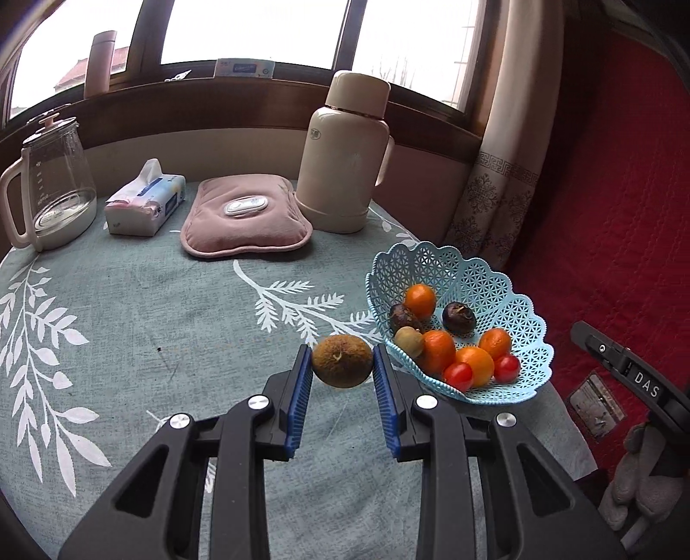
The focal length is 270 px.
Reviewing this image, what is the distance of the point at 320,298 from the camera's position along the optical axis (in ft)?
0.910

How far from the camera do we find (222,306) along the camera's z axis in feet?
0.783

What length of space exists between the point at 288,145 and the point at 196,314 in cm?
46.4

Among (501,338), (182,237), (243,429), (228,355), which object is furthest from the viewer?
(182,237)

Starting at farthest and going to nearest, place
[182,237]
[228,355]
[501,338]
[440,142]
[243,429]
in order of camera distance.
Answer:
[440,142], [182,237], [501,338], [228,355], [243,429]

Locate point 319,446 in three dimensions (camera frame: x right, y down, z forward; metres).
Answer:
(-0.016, 0.114, 0.161)

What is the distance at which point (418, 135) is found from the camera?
652 millimetres

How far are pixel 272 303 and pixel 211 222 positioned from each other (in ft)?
0.473

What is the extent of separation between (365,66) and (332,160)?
1.690 feet

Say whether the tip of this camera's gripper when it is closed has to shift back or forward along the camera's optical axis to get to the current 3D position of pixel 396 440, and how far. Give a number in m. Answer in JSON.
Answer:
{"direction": "back", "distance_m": 0.065}

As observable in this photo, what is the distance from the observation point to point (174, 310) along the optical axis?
8.63 inches

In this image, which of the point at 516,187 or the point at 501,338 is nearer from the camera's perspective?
the point at 501,338

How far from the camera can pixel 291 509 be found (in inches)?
4.74

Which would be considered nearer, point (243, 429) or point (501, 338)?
point (243, 429)

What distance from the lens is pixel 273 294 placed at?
263 millimetres

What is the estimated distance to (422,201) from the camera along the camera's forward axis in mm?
825

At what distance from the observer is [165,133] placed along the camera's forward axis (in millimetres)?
388

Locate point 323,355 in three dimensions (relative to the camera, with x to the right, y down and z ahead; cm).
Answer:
(-0.8, 3.0, 10.9)

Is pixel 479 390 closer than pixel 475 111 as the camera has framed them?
Yes

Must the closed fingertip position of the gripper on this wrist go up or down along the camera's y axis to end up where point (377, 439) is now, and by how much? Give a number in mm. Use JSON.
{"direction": "down", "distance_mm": 81}

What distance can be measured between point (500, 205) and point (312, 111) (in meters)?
0.685

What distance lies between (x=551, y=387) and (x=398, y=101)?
32.34 inches

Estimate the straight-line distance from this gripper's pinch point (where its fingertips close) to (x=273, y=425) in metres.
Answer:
0.064

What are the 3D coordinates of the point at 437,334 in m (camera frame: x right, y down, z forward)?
(0.083, 0.044, 0.220)

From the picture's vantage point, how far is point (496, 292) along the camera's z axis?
0.299 meters

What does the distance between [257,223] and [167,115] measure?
370 millimetres

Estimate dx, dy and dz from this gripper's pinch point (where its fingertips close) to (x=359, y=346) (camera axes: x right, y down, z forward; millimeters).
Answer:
(7, -8, -19)
